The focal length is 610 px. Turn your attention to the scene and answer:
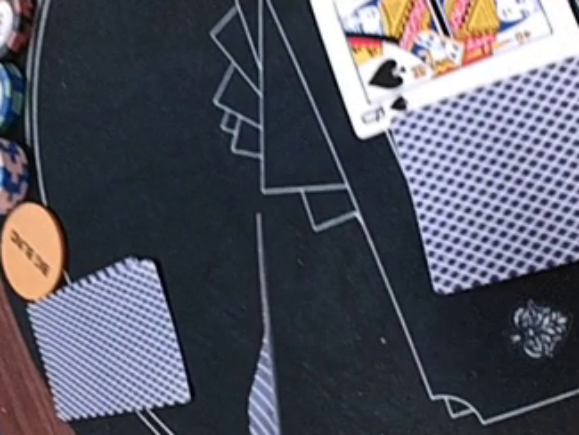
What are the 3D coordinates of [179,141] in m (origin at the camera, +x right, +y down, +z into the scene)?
(-0.045, -0.031, 0.245)

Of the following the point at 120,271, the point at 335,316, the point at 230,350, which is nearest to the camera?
the point at 335,316

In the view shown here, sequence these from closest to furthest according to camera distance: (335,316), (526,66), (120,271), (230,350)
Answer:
(526,66) → (335,316) → (230,350) → (120,271)

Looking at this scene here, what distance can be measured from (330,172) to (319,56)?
4.3cm

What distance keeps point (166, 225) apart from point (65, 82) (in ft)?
0.311

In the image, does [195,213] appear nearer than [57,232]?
Yes

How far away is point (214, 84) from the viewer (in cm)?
23.7

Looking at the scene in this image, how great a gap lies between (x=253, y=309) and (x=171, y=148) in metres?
0.074

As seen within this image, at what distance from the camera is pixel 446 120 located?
0.638 ft

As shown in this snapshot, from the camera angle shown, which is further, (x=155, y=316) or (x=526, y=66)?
(x=155, y=316)

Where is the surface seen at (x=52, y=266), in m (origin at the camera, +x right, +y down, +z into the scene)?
(-0.114, 0.023, 0.277)

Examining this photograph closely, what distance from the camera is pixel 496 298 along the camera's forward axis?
0.619 feet

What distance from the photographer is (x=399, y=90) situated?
0.665 feet

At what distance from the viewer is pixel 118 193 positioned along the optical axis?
0.261 m

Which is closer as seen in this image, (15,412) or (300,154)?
(300,154)

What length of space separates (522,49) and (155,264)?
16.7 cm

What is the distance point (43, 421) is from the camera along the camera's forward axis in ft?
0.962

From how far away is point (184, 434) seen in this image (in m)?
0.246

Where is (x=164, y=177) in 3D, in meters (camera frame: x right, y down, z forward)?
(-0.052, -0.017, 0.249)

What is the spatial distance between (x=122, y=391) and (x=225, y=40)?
0.523 ft

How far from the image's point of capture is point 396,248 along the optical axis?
204 millimetres

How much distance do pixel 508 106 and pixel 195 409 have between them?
171mm

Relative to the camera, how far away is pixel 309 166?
0.219m
